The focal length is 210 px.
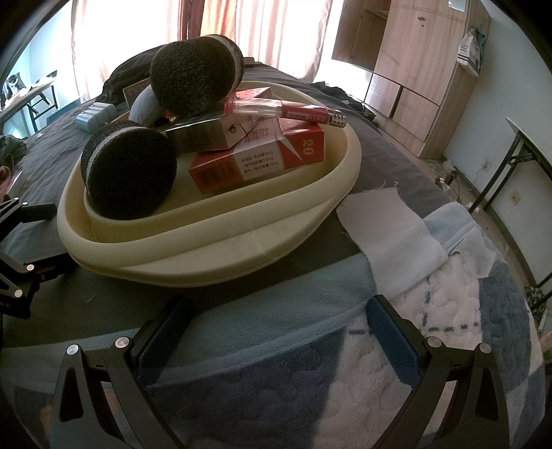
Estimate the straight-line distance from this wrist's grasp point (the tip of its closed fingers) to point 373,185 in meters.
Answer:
0.119

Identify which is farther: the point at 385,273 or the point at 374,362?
the point at 385,273

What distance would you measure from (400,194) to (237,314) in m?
0.159

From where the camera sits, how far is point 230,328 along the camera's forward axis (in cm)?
9.8

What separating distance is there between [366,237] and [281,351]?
8.8 cm

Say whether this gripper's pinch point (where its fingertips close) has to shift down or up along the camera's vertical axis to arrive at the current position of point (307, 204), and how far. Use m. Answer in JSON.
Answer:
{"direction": "up", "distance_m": 0.051}

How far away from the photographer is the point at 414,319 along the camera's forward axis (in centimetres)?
9.7

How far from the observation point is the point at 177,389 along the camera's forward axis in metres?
0.075

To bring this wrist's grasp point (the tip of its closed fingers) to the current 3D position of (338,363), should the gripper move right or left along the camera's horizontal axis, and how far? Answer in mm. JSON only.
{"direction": "right", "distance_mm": 29}

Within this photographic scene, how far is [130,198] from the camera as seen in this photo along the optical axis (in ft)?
0.329

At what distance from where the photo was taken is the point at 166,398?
0.231 feet

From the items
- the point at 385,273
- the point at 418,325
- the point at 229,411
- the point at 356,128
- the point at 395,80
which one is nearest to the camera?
the point at 229,411

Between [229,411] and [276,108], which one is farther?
[276,108]

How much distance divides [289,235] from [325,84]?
89.59 inches

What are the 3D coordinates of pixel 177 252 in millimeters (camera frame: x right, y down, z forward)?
(-38, 6, 76)

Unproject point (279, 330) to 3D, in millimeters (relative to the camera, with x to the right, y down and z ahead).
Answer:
(2, 46, 99)

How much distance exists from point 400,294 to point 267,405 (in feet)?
0.307

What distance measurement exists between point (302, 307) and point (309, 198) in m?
0.055

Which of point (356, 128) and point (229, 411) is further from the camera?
point (356, 128)

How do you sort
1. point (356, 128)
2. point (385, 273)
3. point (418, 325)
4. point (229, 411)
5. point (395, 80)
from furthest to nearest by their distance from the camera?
point (395, 80)
point (356, 128)
point (385, 273)
point (418, 325)
point (229, 411)

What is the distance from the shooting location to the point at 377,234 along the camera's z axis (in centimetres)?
13.3

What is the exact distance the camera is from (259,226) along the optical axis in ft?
0.279

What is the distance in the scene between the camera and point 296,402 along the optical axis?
77 mm

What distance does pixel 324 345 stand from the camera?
94 millimetres

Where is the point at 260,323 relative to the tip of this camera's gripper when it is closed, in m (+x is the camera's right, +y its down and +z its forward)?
(-0.009, 0.007, -0.028)

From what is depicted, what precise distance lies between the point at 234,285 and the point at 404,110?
1.807 meters

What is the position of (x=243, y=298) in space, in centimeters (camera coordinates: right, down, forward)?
(-1.7, 3.2, 10.9)
